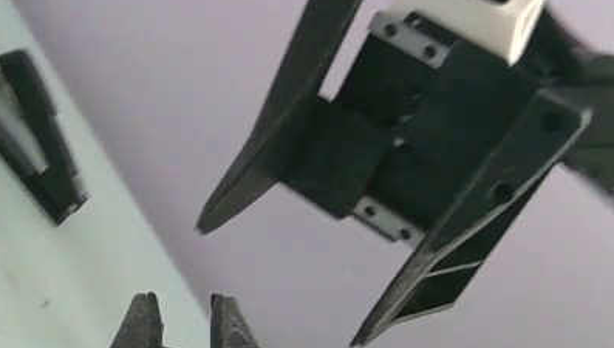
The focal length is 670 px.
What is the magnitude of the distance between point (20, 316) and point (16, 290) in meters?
0.023

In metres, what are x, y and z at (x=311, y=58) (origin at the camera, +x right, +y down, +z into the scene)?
(0.001, -0.050, 0.299)

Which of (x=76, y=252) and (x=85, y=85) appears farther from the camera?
(x=85, y=85)

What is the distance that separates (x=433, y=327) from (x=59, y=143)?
482 millimetres

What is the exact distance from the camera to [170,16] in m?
0.820

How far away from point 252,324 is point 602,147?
539 millimetres

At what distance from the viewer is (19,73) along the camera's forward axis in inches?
21.24

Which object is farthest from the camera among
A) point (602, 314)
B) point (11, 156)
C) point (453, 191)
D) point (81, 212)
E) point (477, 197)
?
point (602, 314)

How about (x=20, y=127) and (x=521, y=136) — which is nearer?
(x=521, y=136)

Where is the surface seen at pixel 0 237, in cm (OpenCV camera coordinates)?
(-23.5, 4.8, 48.0)

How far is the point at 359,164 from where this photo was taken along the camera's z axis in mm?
320

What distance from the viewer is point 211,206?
0.268 m

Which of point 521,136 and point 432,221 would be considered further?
point 432,221

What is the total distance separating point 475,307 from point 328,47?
56.8cm

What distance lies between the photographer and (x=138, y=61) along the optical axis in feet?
2.709

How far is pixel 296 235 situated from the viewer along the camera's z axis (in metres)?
0.812

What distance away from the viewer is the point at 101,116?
0.832 metres

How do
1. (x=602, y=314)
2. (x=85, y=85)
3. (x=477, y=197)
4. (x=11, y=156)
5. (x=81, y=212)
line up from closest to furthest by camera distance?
(x=477, y=197), (x=11, y=156), (x=81, y=212), (x=602, y=314), (x=85, y=85)

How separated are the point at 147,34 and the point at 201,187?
0.202 meters

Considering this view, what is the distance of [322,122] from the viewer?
319 mm

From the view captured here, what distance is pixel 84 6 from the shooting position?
2.726 ft

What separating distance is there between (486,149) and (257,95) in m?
0.536

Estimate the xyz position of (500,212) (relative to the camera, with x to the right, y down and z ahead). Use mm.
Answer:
(74, 16, 277)
